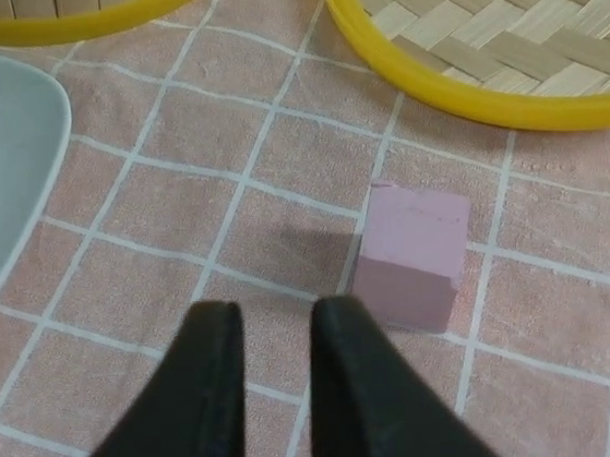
gripper aperture needed for the pink cube at (x=409, y=271), in cm? Answer in JSON. Answer: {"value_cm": 3.4}
Measure the pink cube at (x=409, y=271) for me, longest side. I need it in cm. Answer in JSON. Answer: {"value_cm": 4.8}
